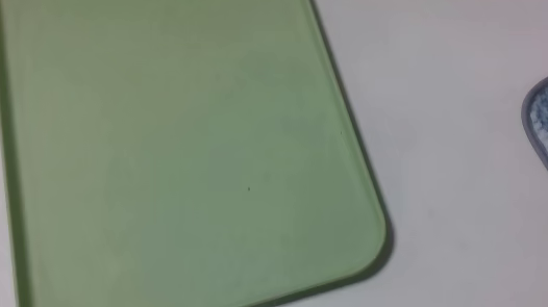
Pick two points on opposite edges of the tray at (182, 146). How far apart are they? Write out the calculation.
True size ≈ 27.8 cm
Edges: (3, 165), (353, 128)
Apparent size = sqrt((353 - 3)^2 + (165 - 128)^2) = 352 px
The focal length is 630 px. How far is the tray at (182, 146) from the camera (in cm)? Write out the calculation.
Depth = focal length * true size / apparent size = 630 * 27.8 / 352 = 49.8 cm
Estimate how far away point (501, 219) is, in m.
0.423
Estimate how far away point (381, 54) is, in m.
0.484
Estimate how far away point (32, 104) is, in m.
0.530
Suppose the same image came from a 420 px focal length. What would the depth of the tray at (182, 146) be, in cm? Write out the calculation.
Depth = focal length * true size / apparent size = 420 * 27.8 / 352 = 33.2 cm
